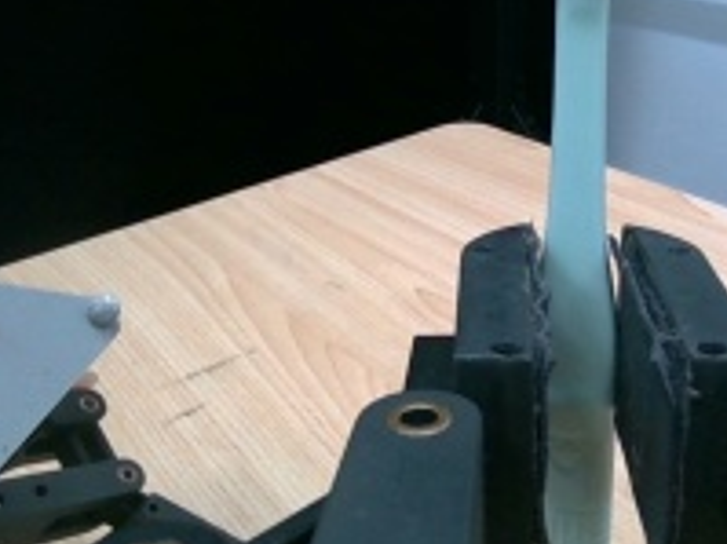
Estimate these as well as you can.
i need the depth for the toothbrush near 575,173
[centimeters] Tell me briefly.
Seen from the camera, the toothbrush near 575,173 lies at a depth of 10.0 centimeters.
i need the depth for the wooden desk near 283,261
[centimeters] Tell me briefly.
Seen from the camera, the wooden desk near 283,261 lies at a depth of 41.2 centimeters.
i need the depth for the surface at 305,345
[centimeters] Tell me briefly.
Seen from the camera, the surface at 305,345 lies at a depth of 34.6 centimeters.
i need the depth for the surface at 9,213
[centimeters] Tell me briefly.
Seen from the camera, the surface at 9,213 lies at a depth of 134.4 centimeters.
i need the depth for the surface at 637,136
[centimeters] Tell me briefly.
Seen from the camera, the surface at 637,136 lies at a depth of 165.6 centimeters.
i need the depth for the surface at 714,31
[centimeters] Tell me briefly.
Seen from the camera, the surface at 714,31 lies at a depth of 143.5 centimeters.
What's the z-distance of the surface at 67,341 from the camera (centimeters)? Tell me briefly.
The surface at 67,341 appears at a camera distance of 15.2 centimeters.
